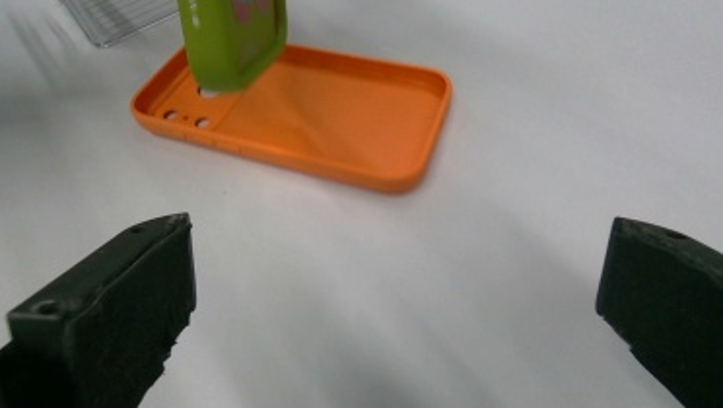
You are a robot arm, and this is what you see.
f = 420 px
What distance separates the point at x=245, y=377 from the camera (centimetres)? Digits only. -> 14.2
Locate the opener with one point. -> not in this picture
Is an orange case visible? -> yes
